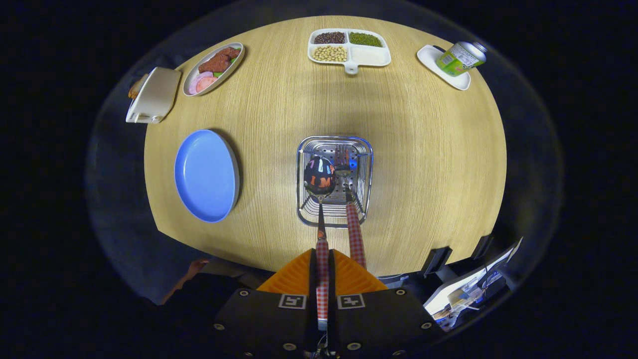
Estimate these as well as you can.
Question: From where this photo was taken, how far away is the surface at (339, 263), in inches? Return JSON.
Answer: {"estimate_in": 4.5}

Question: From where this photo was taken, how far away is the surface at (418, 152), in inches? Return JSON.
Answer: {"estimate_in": 9.3}

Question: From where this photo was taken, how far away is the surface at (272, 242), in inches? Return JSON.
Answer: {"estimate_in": 11.8}

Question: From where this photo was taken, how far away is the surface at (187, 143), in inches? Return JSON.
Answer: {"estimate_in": 9.8}

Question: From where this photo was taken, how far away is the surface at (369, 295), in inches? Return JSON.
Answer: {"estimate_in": 2.5}

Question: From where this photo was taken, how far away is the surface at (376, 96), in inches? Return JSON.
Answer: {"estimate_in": 8.9}

